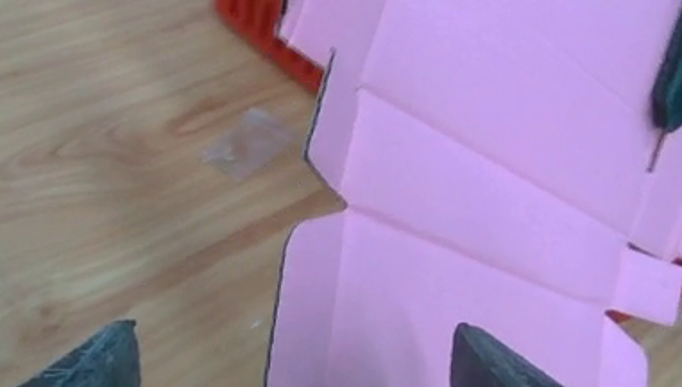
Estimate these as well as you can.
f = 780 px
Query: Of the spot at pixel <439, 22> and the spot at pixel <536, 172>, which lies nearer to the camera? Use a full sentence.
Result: From the camera's viewpoint, the closer of the spot at pixel <439, 22> and the spot at pixel <536, 172> is the spot at pixel <439, 22>.
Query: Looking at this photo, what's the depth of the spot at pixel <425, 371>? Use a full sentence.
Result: The spot at pixel <425, 371> lies at roughly 17.3 centimetres from the camera.
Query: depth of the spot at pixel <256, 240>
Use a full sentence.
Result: The picture puts the spot at pixel <256, 240> at a depth of 51.1 centimetres.
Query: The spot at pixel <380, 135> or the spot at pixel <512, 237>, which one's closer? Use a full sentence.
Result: Of the spot at pixel <512, 237> and the spot at pixel <380, 135>, the one in front from the camera's view is the spot at pixel <380, 135>.
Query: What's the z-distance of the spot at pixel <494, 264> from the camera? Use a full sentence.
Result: The spot at pixel <494, 264> sits 19.6 centimetres from the camera.
